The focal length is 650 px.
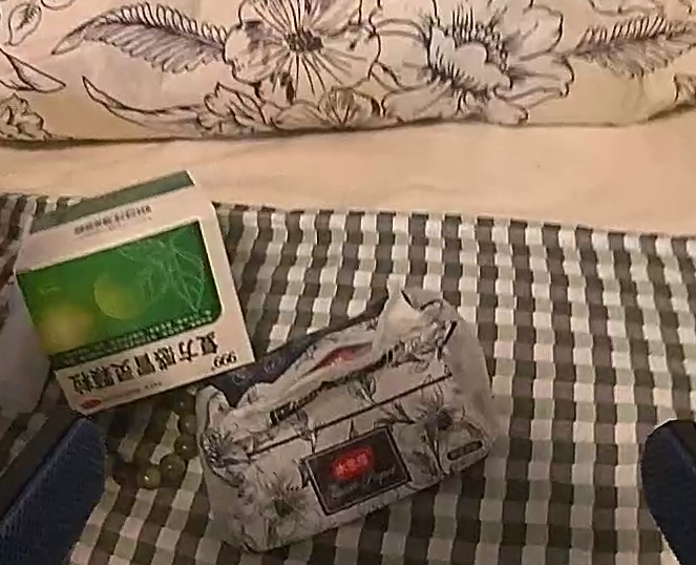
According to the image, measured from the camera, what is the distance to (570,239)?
0.35 metres

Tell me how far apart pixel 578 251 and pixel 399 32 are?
0.18m

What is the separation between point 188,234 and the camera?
263mm

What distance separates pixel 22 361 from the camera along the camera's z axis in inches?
12.03

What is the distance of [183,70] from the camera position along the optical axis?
1.384ft

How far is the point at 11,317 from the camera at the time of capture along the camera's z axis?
12.71 inches

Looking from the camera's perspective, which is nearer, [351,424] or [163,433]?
[351,424]

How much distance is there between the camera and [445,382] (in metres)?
0.27

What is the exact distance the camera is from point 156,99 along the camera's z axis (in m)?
0.43

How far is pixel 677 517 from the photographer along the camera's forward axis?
0.09 m

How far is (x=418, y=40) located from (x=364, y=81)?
0.04 metres

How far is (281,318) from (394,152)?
16.0cm

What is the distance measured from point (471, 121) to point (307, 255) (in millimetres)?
177

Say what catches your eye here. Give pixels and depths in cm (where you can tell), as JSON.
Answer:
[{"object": "bead bracelet", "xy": [161, 452]}, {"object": "floral tissue pack", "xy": [351, 429], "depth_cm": 26.7}]

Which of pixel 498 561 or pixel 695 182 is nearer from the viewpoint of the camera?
pixel 498 561

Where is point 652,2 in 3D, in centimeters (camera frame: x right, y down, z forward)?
(21.6, -19.6, 39.3)

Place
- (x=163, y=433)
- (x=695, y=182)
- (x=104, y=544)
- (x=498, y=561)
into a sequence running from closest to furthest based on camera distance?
(x=498, y=561), (x=104, y=544), (x=163, y=433), (x=695, y=182)

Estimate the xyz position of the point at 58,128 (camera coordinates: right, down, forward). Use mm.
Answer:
(-227, -116, 461)
